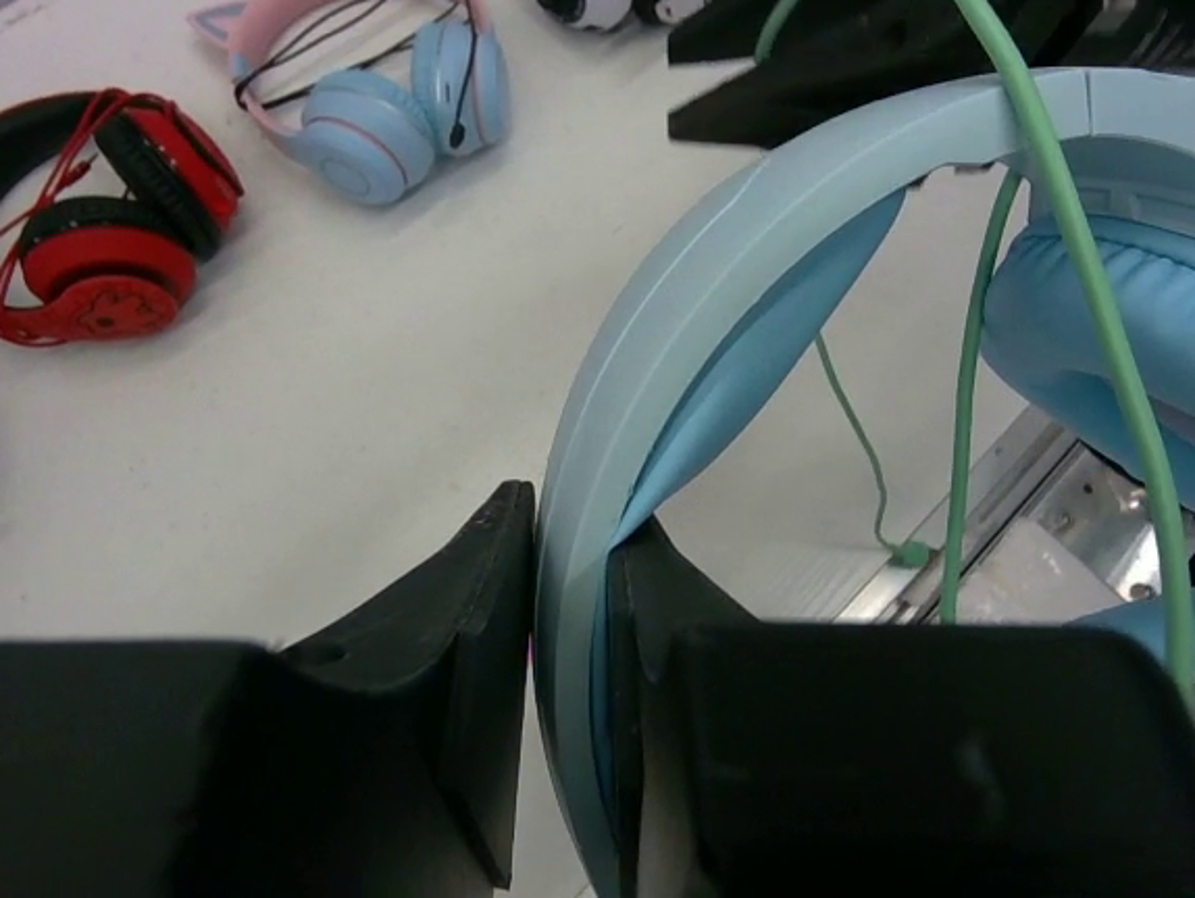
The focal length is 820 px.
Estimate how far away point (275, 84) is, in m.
0.56
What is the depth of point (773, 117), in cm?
23.6
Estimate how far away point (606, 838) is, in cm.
12.0
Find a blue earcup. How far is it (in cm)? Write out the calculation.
Position in the image: (367, 138)
Opposite edges: (311, 94), (423, 178)
Size in the image = √((423 - 311)² + (178 - 94)²) = 140 px
Real size ≈ 8.0 cm
Distance from the camera = focal length · real size / size in the image = 820 · 8.0 / 140 = 46.9 cm
